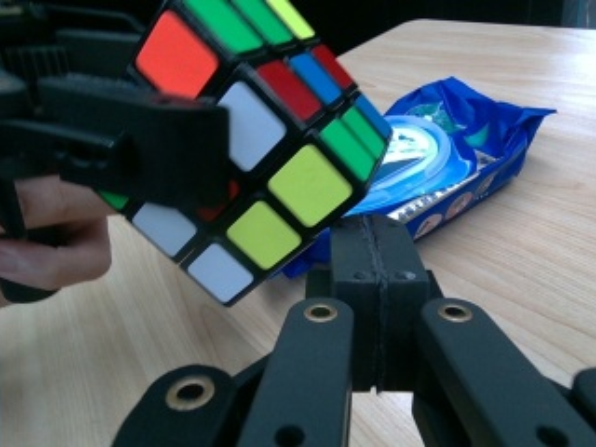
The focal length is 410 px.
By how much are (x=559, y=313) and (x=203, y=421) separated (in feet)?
0.61

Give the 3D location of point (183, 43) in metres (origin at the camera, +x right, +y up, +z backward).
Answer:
(-0.020, 0.032, -0.073)

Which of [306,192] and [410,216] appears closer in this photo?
[306,192]

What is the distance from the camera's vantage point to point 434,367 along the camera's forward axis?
77mm

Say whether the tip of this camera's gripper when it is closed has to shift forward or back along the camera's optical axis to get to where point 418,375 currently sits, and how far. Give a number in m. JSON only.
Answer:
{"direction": "back", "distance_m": 0.021}

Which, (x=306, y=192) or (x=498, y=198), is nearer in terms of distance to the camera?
(x=306, y=192)

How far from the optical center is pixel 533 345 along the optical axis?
177 millimetres

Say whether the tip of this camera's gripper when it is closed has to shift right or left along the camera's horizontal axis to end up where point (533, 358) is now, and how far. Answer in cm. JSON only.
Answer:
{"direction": "right", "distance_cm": 8.8}

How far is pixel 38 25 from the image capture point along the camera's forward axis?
0.12 metres

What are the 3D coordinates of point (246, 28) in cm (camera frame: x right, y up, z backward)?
(-0.9, 3.5, -7.4)

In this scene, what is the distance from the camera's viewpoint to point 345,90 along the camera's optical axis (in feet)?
0.29

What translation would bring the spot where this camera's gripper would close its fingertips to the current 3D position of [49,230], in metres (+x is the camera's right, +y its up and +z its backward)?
(-0.115, 0.004, -0.055)

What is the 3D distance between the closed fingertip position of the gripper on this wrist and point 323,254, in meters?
0.12

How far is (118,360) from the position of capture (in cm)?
25.0

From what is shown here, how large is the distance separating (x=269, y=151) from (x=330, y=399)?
0.144 ft

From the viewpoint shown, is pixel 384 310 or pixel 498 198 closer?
pixel 384 310

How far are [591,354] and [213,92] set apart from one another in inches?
7.43

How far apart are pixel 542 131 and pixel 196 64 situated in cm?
30.5

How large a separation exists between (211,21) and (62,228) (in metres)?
0.13

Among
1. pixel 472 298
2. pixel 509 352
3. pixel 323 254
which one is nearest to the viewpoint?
pixel 509 352

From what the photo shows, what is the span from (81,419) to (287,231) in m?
0.21

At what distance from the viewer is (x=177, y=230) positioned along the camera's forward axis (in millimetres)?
88

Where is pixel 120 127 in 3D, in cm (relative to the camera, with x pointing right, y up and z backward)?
(-2.8, 1.5, -6.7)

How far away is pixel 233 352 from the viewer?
228 mm

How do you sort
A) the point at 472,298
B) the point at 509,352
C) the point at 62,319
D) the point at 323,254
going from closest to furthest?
the point at 509,352, the point at 472,298, the point at 323,254, the point at 62,319

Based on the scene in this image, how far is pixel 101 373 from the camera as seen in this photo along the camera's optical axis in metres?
0.25

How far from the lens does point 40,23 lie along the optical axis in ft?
0.39
